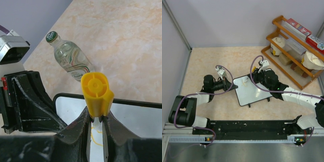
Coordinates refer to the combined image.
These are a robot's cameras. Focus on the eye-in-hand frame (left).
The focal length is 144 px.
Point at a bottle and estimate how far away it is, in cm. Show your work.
Position in the image: (70, 60)
Edge pixels: (58, 63), (78, 46)
Apparent size = sqrt((78 - 58)**2 + (63 - 46)**2) = 26 px
True size ~ 6.2 cm
Distance = focal length * true size / apparent size = 144 * 6.2 / 26 = 34.3 cm
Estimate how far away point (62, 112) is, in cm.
24.0
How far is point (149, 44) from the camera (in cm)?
39.9
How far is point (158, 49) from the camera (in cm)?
38.0
